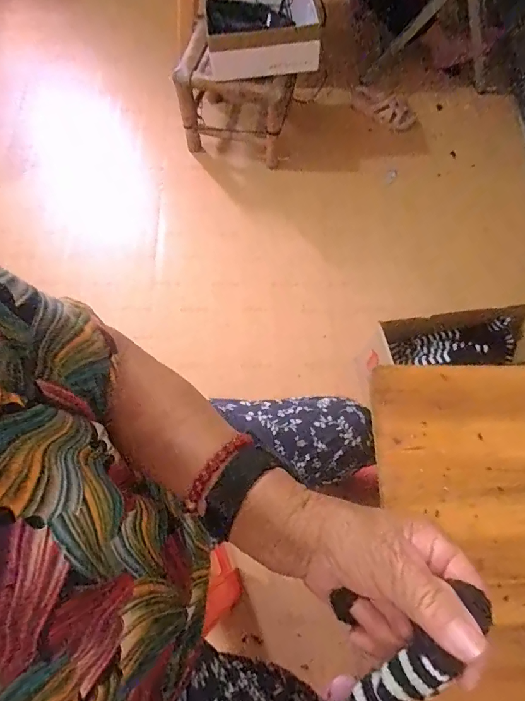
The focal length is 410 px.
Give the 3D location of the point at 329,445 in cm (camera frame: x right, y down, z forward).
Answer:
(8.7, 12.3, 53.2)

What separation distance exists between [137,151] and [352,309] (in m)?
0.862

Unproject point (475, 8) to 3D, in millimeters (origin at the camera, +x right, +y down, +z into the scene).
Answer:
(576, -925, 1113)

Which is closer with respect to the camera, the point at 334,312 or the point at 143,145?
the point at 334,312

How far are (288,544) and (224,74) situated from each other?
3.784 ft

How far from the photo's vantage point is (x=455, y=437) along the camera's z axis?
0.532 meters

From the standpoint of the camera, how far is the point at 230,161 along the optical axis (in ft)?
4.224

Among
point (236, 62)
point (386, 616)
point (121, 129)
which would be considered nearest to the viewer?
point (386, 616)

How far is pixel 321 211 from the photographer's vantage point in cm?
120.2

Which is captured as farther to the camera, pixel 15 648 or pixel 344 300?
pixel 344 300

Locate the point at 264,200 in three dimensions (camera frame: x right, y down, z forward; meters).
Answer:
(0.005, -0.462, 1.266)

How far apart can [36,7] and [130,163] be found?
0.597m

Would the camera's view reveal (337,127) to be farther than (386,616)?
Yes

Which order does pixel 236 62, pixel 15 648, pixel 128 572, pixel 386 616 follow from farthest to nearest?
pixel 236 62, pixel 128 572, pixel 386 616, pixel 15 648

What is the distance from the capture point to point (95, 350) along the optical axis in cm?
26.4

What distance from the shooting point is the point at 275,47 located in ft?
3.236

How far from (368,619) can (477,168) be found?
133.2 centimetres

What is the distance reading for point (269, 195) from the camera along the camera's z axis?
1.264 meters

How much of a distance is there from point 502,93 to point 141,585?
1.542 metres

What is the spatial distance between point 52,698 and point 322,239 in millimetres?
1123

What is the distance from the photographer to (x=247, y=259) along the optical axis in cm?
121.3

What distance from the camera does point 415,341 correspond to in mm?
933

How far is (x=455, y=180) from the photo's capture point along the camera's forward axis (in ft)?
4.003
